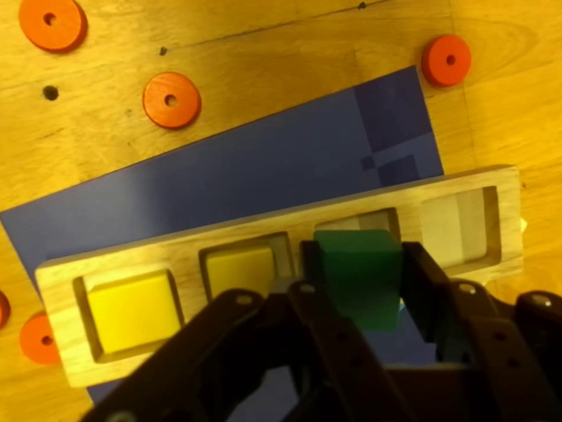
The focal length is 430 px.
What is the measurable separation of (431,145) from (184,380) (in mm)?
162

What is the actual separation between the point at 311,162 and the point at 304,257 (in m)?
0.06

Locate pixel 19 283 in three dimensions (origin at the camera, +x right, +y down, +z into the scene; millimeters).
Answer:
(-178, 49, 295)

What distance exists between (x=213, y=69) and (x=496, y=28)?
0.720 feet

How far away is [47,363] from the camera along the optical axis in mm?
298

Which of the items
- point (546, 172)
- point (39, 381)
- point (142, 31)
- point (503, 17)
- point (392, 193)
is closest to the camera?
point (392, 193)

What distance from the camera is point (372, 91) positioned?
194mm

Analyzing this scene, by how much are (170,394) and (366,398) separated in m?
0.04

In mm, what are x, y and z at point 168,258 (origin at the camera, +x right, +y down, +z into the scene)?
(-47, 20, 178)

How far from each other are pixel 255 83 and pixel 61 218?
0.17 m

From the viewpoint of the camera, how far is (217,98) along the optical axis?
0.30m

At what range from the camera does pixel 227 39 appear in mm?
295

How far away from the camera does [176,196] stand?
0.19m

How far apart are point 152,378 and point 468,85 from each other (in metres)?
0.33

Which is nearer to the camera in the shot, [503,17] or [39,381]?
[39,381]

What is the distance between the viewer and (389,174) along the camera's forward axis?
0.20 meters

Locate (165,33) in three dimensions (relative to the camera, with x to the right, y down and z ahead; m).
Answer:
(-0.077, -0.118, 0.287)

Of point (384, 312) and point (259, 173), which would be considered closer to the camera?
point (384, 312)

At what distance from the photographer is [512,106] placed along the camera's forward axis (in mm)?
343

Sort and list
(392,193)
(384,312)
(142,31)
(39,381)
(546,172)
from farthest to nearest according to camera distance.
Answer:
(546,172) > (39,381) > (142,31) > (392,193) > (384,312)

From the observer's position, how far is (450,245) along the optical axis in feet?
0.69

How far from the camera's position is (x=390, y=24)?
1.031ft

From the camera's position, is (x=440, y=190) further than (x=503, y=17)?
No
